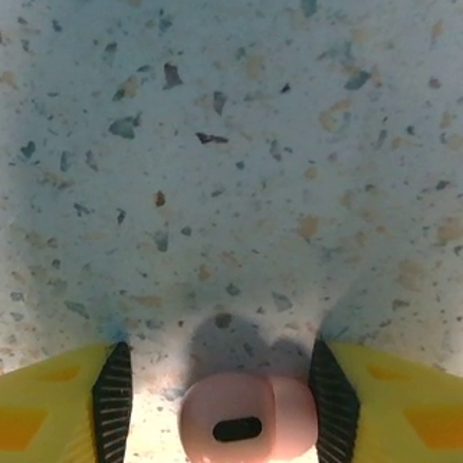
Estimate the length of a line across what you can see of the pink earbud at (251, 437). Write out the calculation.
Actual size ≈ 2.1 cm
Endpoints: (181, 437), (317, 437)
Size in the image = 317 - 181 = 136 px
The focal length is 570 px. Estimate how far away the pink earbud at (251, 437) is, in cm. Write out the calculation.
Distance = focal length * actual size / size in the image = 570 * 2.1 / 136 = 8.8 cm
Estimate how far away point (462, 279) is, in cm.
8.3
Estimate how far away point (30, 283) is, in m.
0.090
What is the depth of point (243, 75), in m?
0.074
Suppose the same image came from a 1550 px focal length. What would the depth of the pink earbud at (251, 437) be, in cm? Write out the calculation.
Distance = focal length * actual size / size in the image = 1550 * 2.1 / 136 = 23.9 cm
